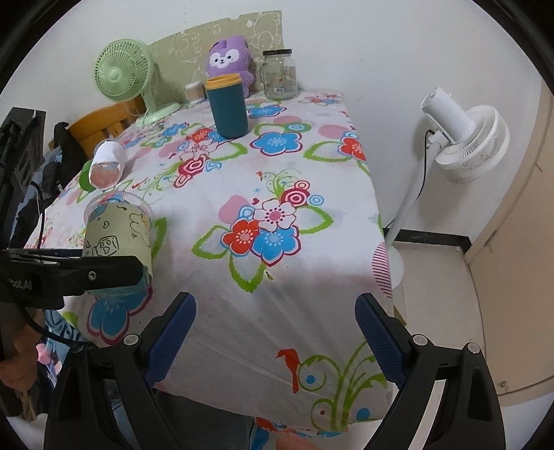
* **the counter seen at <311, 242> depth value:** 0.180 metres
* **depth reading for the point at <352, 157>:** 0.271 metres
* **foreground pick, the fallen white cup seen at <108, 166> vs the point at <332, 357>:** The point at <332, 357>
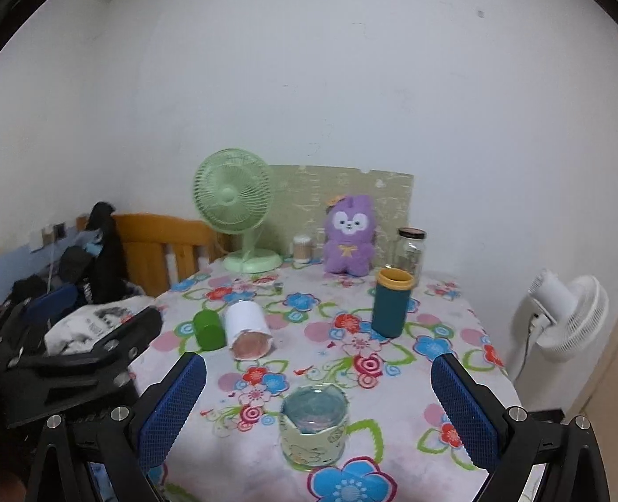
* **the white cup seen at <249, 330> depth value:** 0.359 metres
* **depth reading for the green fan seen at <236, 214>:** 0.655 metres
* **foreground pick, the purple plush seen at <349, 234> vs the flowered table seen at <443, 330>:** The flowered table
